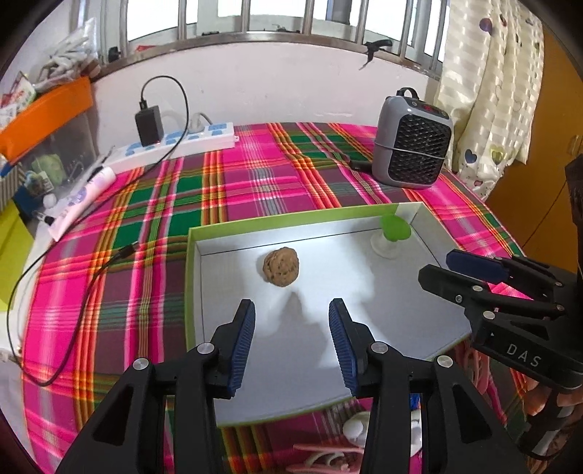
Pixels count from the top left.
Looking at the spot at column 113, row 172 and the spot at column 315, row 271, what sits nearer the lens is the spot at column 315, row 271.
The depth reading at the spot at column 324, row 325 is 16 cm.
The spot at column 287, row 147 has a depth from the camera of 35 cm.
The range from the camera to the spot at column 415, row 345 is 15 cm.
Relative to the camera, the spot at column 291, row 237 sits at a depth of 20 cm.
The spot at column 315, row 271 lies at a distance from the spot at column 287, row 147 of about 25 cm.
